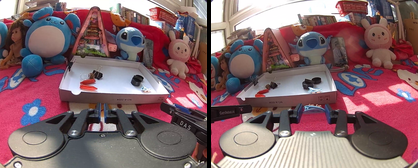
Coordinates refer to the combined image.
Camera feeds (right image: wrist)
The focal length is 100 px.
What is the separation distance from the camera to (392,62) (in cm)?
37.7

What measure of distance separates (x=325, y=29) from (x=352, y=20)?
17.9 cm

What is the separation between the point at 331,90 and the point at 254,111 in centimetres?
23.0

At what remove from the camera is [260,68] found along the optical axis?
441mm

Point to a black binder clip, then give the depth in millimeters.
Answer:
(274, 84), 333 millimeters

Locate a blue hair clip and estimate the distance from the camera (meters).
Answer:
(314,89), 0.274 meters

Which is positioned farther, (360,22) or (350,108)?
(360,22)

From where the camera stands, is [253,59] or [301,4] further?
[301,4]

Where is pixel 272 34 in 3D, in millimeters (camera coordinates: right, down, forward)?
(-182, -211, 363)

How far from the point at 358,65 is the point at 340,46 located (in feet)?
0.453

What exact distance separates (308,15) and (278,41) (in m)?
0.280

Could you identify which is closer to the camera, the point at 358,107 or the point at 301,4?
the point at 358,107

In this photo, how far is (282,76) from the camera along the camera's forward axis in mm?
430

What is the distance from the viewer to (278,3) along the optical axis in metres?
0.539

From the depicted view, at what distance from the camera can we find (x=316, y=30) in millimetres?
480

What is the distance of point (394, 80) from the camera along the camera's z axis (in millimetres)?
272

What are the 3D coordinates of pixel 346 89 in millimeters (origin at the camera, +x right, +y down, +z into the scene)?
(99, 21, 277)

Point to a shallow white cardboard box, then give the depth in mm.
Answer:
(288, 101), 226 mm

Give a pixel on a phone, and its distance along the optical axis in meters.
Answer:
(339,51), 0.477 meters

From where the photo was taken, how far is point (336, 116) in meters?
0.090

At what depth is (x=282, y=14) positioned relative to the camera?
615 millimetres
